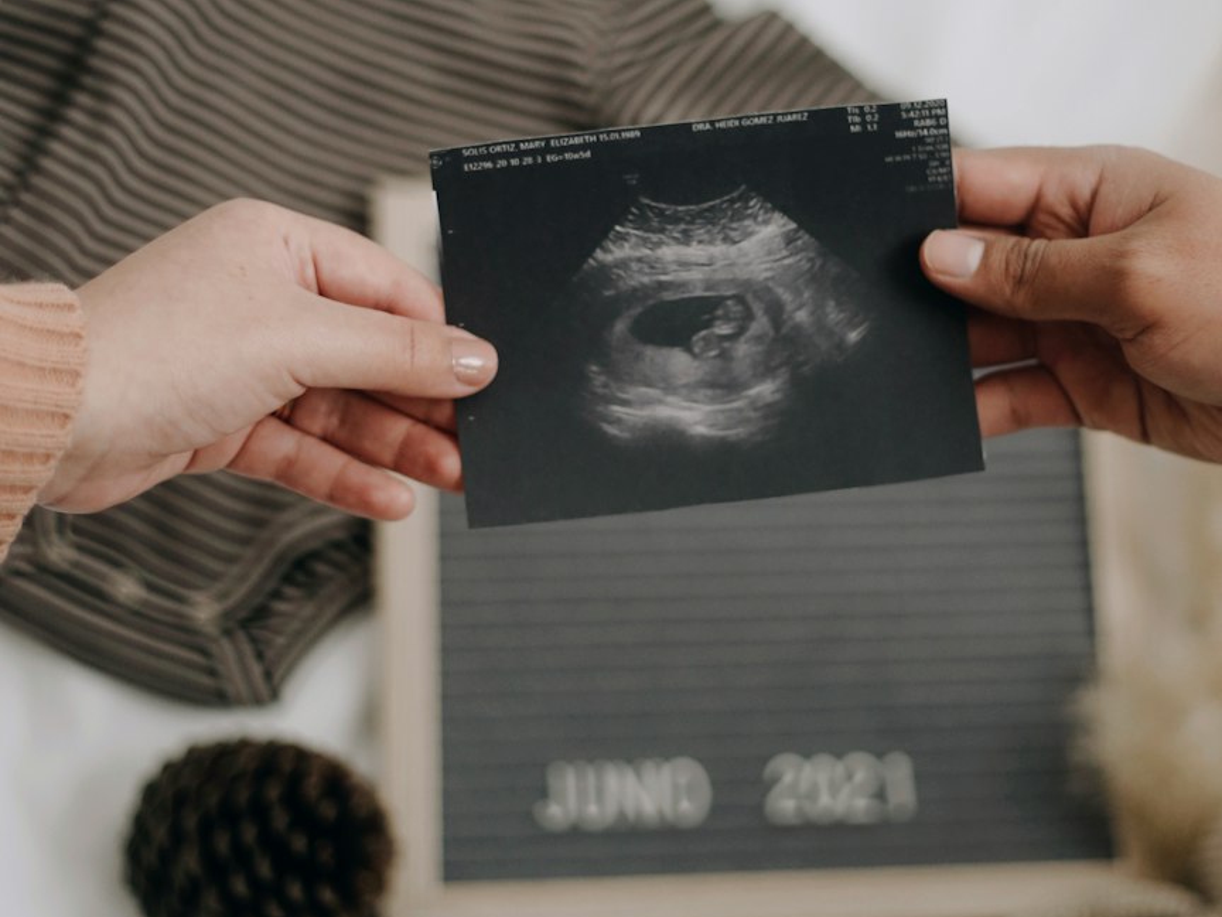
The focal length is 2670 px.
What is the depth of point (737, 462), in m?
0.654
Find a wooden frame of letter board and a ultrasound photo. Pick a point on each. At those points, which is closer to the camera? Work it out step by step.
Wooden frame of letter board: at (610, 893), depth ≈ 78.2 cm
Ultrasound photo: at (705, 313), depth ≈ 65.4 cm
Comparison: 65.4 < 78.2
Closer: ultrasound photo
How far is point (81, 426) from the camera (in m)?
0.636
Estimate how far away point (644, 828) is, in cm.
78.6
